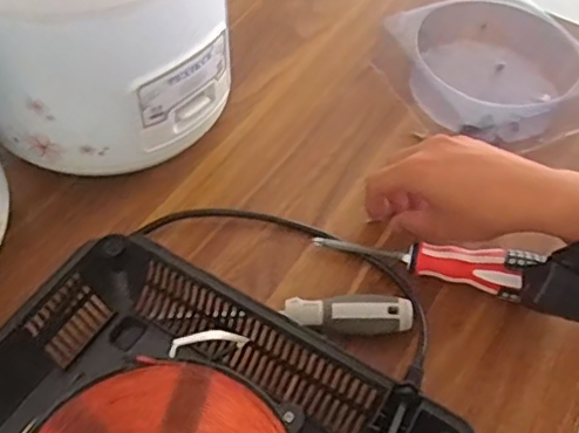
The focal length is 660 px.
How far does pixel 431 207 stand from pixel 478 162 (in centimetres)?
4.6

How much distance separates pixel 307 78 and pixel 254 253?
8.58 inches

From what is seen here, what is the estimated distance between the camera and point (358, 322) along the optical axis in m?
0.454

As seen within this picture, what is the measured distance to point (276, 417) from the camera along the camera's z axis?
0.381 m

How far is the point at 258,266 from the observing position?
0.501m

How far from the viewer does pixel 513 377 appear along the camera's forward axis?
0.459 m

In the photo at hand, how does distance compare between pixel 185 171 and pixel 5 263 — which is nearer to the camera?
pixel 5 263

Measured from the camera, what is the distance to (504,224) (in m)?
0.430

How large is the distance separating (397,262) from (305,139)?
158mm

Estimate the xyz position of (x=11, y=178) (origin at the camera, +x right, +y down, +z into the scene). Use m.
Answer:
(-0.213, -0.029, 0.511)

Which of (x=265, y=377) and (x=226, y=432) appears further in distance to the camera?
(x=265, y=377)

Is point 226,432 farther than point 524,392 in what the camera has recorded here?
No

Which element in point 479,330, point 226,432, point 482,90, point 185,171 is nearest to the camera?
point 226,432

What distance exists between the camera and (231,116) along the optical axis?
59.4cm

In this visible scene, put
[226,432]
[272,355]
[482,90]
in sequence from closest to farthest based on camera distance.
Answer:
[226,432] → [272,355] → [482,90]

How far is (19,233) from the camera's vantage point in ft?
1.633

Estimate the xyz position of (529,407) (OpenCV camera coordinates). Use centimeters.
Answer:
(16.3, 13.0, 44.9)

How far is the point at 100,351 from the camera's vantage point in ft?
1.444

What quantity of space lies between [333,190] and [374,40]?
0.713 ft

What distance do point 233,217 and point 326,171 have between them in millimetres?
97

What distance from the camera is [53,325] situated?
43.3 cm

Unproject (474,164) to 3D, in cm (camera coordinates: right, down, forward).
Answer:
(12.3, -3.5, 43.4)

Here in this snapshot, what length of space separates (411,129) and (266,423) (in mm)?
319
